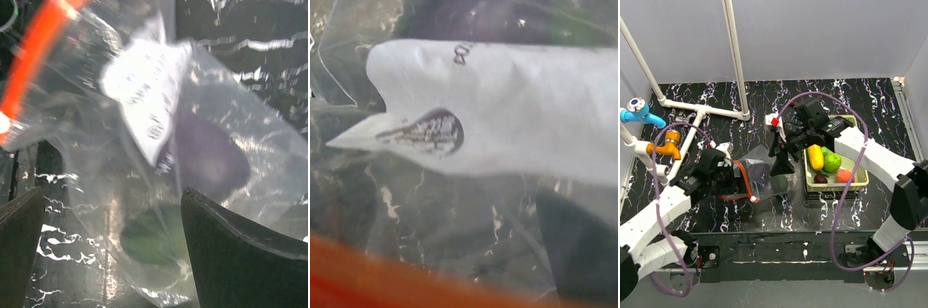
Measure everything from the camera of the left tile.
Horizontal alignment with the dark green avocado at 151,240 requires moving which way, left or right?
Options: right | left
right
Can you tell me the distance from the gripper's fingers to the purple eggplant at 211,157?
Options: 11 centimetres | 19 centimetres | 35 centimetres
19 centimetres
